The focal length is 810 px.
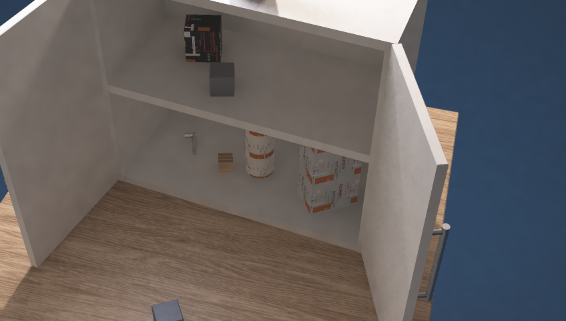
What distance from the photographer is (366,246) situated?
1367 mm

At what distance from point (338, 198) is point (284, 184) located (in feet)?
0.387

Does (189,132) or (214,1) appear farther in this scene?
(189,132)

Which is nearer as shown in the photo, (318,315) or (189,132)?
(318,315)

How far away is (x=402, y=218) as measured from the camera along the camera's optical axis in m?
1.116

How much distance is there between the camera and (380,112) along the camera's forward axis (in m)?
1.195

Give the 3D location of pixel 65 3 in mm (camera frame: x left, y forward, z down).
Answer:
(324, 1204, -234)

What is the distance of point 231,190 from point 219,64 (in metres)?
0.262

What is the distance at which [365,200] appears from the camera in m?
1.331

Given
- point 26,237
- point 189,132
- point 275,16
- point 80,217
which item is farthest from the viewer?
point 189,132

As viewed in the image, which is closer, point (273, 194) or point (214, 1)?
point (214, 1)

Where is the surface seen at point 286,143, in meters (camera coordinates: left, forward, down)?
(-0.006, 1.594, -0.034)

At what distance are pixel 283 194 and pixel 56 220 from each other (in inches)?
15.98

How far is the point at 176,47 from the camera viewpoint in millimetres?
1449

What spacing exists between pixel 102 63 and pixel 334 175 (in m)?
0.435

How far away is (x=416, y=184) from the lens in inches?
40.68

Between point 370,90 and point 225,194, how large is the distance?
33.3 centimetres

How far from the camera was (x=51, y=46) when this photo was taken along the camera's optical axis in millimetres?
1207

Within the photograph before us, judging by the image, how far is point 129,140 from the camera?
59.47 inches

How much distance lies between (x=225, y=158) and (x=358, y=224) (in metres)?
0.279

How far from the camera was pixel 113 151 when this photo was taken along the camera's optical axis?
1.481 meters

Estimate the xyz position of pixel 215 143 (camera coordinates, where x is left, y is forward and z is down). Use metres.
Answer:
(0.133, 1.589, -0.033)

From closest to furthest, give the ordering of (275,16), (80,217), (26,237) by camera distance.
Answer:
(275,16)
(26,237)
(80,217)
